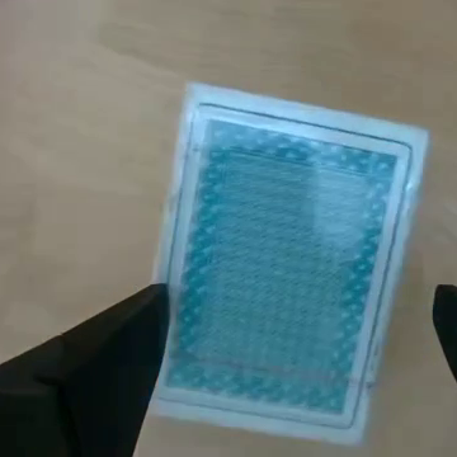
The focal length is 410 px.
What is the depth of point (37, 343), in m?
0.131
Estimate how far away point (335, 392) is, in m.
0.119
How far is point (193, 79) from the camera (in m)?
0.125
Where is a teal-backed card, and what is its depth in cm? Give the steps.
Position in the image: (292, 254)
Opposite edges: (245, 428), (309, 106)
Apparent size = √((309 - 245)² + (428 - 106)²) = 328 px
Actual size ≈ 9.2 cm
Depth = focal length · actual size / apparent size = 410 · 9.2 / 328 = 11.5 cm
